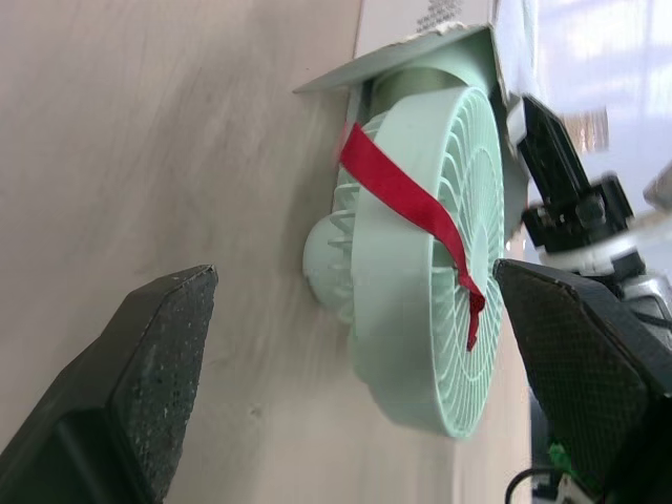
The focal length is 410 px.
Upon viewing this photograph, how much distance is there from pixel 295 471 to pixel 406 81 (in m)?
0.195

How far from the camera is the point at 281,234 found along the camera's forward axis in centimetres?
17.3

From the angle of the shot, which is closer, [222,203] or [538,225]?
[222,203]

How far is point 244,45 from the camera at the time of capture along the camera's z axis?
0.158 m

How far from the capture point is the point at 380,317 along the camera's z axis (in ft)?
0.395

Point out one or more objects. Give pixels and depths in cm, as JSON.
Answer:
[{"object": "fan", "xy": [420, 315], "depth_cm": 11.5}]

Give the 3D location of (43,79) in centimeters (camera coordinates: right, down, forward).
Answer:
(-7.1, -4.2, 9.8)

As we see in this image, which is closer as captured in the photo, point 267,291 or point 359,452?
point 267,291

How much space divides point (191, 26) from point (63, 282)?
92mm

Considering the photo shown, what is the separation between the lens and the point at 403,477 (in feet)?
0.856

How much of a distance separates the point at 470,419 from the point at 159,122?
5.96 inches

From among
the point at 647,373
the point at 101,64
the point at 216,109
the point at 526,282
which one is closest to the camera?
the point at 647,373

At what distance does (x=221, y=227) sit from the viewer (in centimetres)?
14.4

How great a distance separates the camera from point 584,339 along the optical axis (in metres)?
0.067

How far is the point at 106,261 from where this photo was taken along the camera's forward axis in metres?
0.110

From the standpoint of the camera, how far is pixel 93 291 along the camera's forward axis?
0.351 feet

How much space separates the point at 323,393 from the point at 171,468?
12.6cm

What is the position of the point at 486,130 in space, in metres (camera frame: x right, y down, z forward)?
(0.062, -0.050, 0.169)
